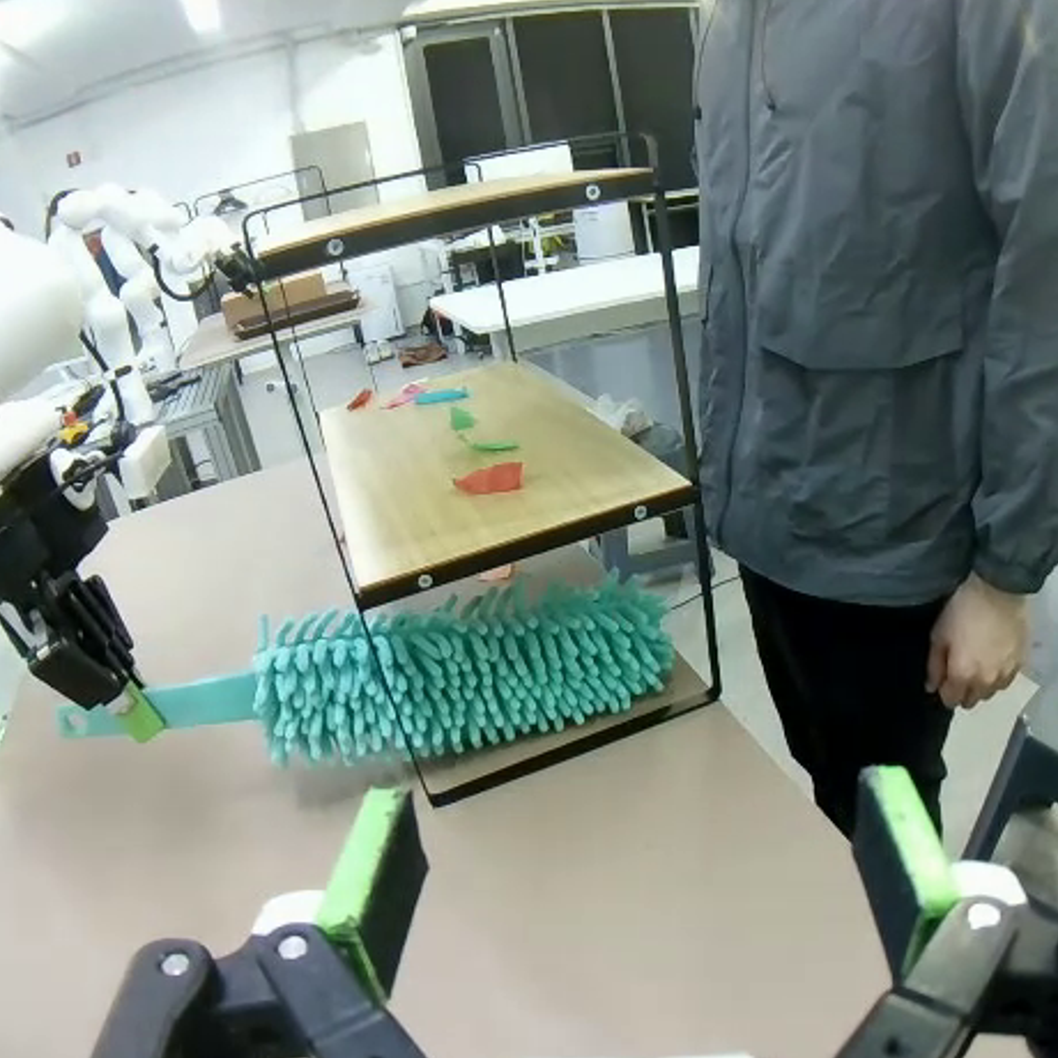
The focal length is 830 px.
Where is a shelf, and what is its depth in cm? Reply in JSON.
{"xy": [440, 527], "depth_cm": 48.1}
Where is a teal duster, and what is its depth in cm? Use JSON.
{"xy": [463, 670], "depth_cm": 52.4}
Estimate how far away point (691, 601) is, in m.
2.29
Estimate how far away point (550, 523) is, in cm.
46.2
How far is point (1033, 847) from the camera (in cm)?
121.7
